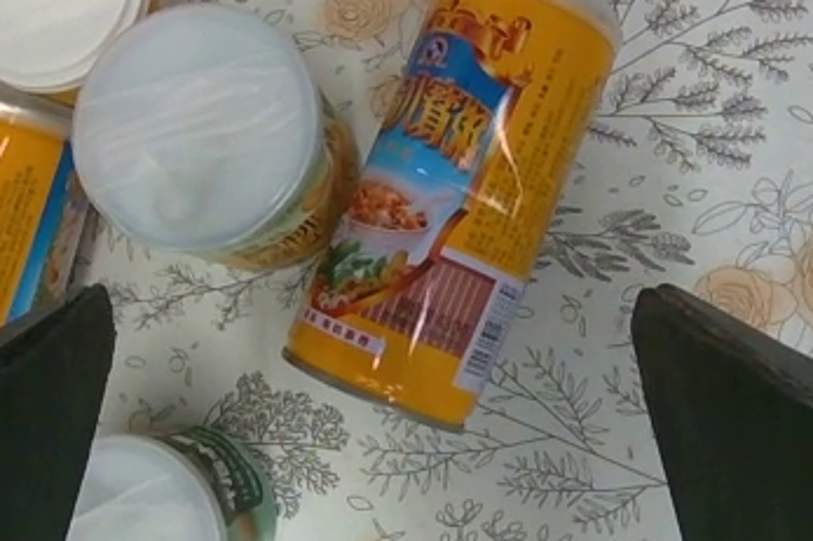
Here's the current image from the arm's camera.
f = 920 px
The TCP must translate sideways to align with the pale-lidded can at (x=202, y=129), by 2 inches left.
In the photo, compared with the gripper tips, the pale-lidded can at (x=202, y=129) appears higher.
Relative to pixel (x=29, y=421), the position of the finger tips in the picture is higher.
